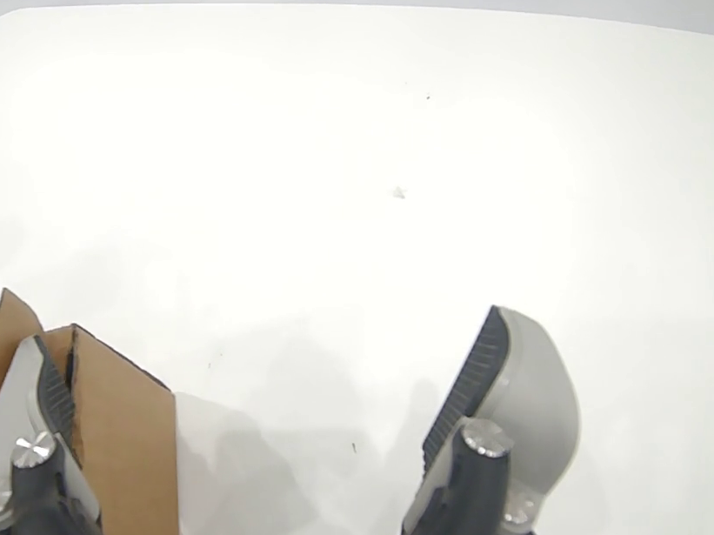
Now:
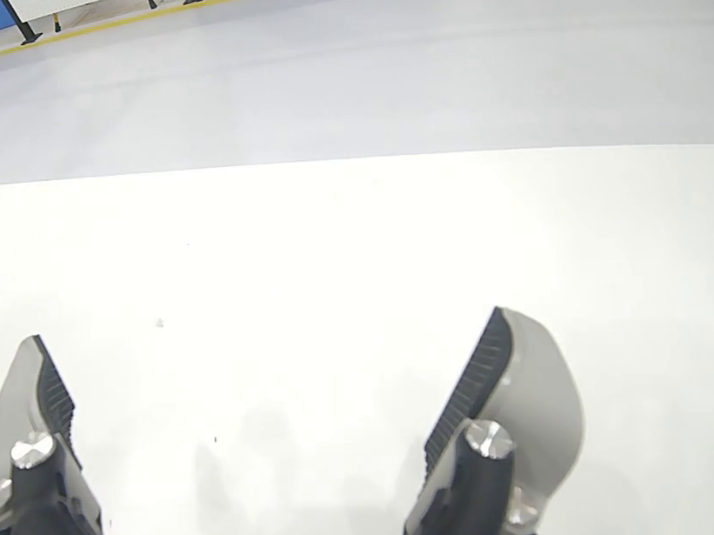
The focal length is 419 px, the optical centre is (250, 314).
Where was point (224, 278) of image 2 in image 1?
[494, 146]
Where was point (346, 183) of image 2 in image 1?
[665, 54]
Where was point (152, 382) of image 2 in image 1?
[394, 266]
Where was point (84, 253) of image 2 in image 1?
[265, 91]
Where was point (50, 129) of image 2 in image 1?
out of view
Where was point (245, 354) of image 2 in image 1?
[545, 250]
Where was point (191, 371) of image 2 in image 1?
[457, 259]
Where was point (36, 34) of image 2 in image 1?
out of view
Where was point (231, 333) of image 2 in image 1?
[517, 219]
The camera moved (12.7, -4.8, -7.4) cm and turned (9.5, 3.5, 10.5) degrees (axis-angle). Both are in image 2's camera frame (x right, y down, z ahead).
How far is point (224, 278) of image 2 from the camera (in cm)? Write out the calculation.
Match in image 1: (494, 146)
Lens distortion: small
Corrected for the turn = (494, 146) rotated by (-9.5, -3.5, -10.5) degrees = (423, 191)
Disparity in x = 423 - 224 = 199 px
Pixels from centre = 423 - 250 = 173 px
Depth = (focal length * move right - pixels from centre * move ahead) / disparity = (419 * 12.7 - 173 * (-7.4)) / 199 = (5321.3 - (-1280.2)) / 199 = 6601.5 / 199 = 33.2 cm
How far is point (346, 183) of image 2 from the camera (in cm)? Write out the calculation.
Match in image 1: (665, 54)
Lens distortion: too large to triangulate
Estimated depth ≈ 36.0 cm
